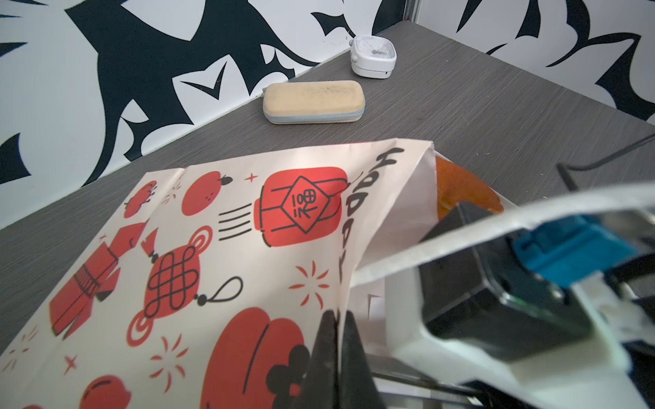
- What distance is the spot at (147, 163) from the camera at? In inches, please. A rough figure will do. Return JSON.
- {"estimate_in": 14}
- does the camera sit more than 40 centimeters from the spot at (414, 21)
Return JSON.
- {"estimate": true}
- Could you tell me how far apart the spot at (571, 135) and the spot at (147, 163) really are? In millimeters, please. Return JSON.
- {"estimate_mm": 719}
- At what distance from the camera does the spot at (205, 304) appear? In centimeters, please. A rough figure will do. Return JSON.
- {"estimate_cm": 13}
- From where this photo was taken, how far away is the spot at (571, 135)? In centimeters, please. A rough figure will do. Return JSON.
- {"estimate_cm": 40}
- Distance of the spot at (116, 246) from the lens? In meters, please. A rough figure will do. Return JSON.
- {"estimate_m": 0.19}
